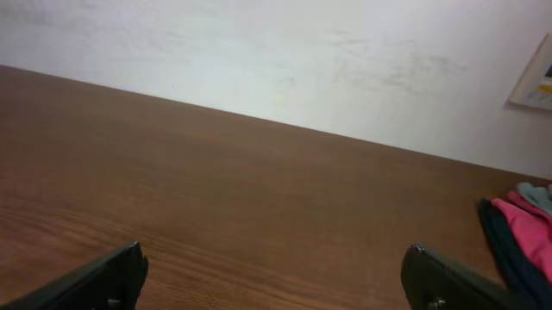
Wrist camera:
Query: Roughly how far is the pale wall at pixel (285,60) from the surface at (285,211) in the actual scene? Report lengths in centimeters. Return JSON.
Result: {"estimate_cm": 32.7}
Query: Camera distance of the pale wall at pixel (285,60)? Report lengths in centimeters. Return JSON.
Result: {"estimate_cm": 56.5}
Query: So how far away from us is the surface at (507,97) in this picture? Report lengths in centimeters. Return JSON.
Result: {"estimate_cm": 52.2}
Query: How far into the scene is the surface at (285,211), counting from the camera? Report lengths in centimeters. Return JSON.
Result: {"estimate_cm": 37.5}
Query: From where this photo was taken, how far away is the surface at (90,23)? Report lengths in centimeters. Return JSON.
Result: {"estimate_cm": 59.7}
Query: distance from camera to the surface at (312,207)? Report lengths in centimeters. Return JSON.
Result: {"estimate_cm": 39.2}
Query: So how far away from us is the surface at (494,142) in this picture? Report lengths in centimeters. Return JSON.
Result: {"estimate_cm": 56.8}
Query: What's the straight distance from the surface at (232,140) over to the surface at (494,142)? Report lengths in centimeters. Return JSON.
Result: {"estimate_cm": 53.2}
